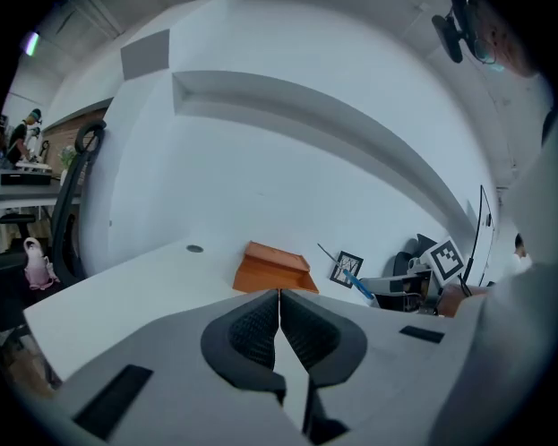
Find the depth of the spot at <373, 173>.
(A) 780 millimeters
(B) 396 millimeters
A
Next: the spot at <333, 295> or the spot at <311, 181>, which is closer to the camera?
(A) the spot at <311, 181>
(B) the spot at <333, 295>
B
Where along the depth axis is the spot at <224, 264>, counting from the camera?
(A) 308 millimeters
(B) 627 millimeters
B
